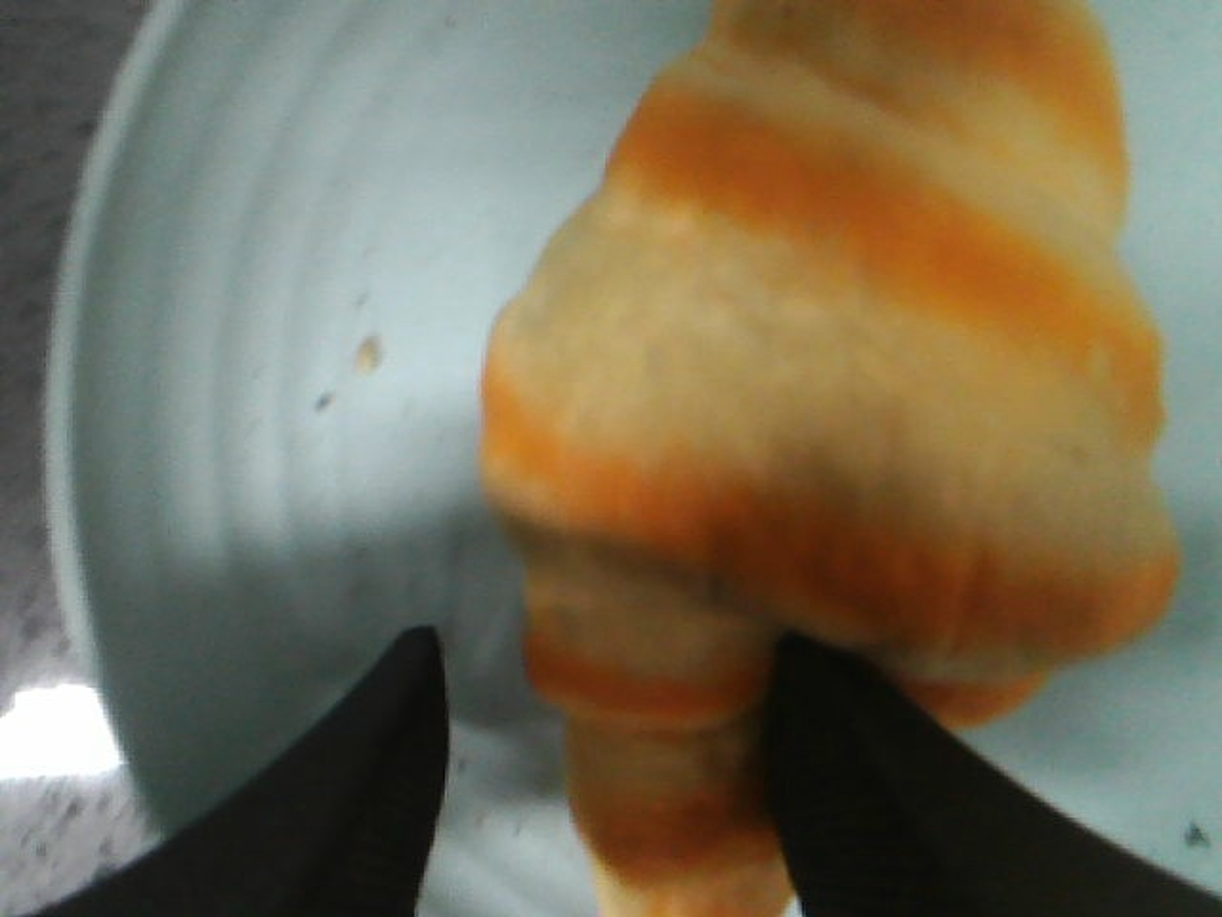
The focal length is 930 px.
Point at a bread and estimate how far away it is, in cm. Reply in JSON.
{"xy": [841, 383], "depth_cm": 9.8}
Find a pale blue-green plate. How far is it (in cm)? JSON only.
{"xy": [251, 344], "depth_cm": 12.9}
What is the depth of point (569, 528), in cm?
10.3
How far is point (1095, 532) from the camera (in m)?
0.10
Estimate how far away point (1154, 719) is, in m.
0.14
